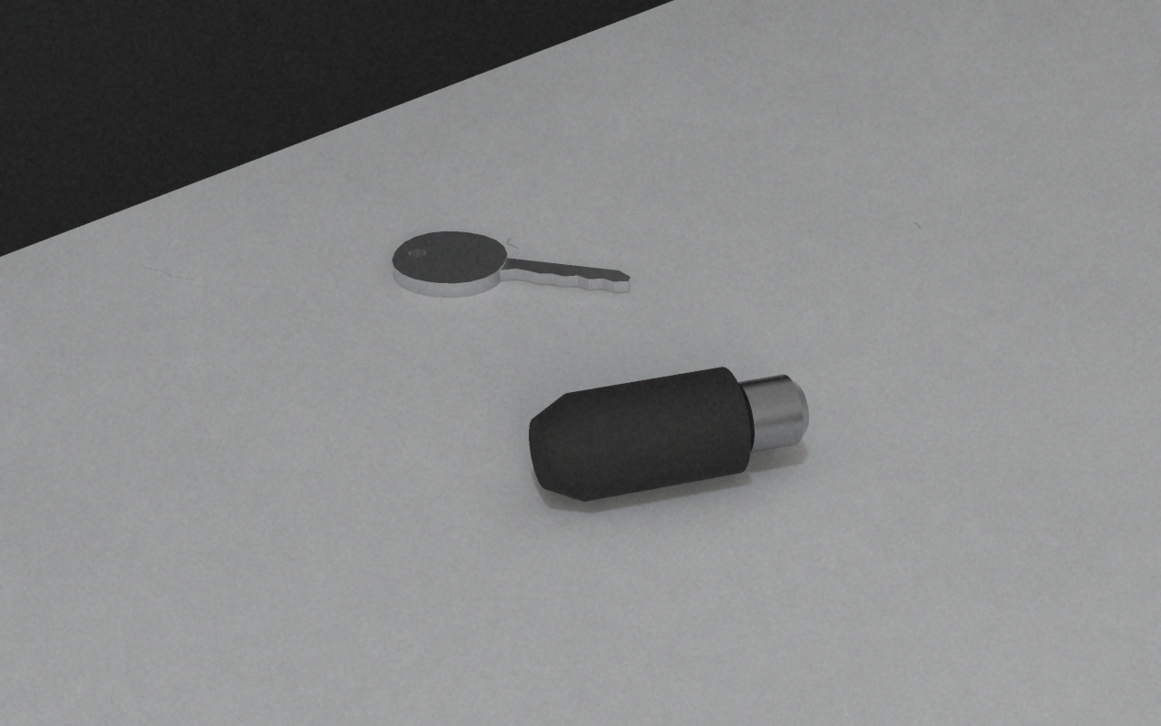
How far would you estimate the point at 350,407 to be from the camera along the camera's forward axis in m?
0.443

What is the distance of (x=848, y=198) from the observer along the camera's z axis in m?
0.526

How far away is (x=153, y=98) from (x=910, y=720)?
51.6cm

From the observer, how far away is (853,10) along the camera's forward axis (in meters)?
0.633

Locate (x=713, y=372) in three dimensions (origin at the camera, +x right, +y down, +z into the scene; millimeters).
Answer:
(25, 2, 414)

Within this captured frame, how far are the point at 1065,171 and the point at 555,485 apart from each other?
19.4 centimetres

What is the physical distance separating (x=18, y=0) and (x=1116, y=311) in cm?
42.3

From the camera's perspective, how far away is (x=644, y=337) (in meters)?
0.468

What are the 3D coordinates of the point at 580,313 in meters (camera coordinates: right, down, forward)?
(0.000, -0.011, 0.477)

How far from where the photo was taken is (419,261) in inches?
19.29

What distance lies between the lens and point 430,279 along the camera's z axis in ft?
1.583

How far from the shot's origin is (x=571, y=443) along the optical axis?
40.1 cm

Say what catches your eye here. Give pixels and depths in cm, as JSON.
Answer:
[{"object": "key", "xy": [483, 267], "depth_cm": 48.8}]

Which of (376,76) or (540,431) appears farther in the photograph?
(376,76)

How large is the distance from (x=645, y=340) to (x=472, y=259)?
0.049 metres

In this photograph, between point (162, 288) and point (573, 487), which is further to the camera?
point (162, 288)

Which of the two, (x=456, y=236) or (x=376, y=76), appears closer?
(x=456, y=236)

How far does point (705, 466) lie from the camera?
410 mm
